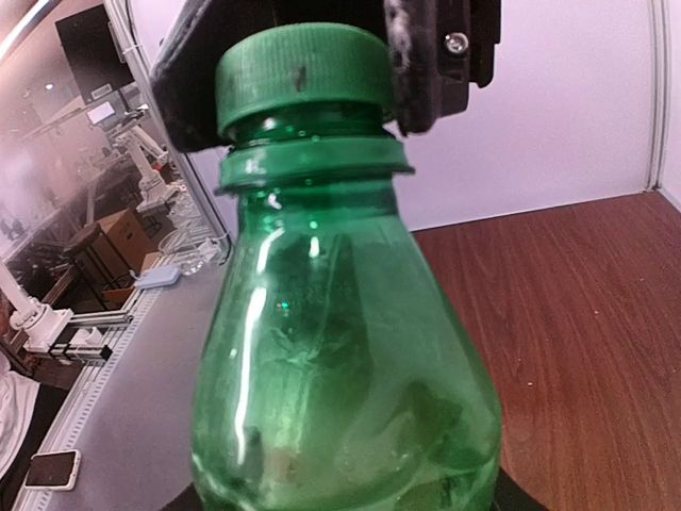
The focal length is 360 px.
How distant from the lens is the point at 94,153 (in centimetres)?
268.3

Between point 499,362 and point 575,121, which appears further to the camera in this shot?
point 575,121

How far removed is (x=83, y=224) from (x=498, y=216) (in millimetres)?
3229

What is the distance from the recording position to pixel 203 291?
0.747m

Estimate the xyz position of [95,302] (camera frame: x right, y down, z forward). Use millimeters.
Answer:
(-1818, 359, 2175)

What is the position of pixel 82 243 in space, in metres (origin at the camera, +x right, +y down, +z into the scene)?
(-1.804, -0.069, 2.025)

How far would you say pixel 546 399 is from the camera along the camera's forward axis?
355 millimetres

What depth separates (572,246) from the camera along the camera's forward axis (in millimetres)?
529

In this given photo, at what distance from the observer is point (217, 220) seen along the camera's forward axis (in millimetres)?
804

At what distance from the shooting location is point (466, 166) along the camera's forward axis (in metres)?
0.653

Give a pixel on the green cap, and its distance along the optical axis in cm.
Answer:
(303, 69), 4.5 cm

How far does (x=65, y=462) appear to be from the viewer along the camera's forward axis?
429 millimetres

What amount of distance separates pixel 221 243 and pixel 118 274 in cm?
201.0

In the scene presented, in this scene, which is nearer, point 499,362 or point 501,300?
point 499,362

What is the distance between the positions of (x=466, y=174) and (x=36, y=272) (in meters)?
3.163

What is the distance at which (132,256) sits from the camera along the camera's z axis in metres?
2.412

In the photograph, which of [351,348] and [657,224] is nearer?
[351,348]

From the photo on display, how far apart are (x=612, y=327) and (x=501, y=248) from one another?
24.1 centimetres
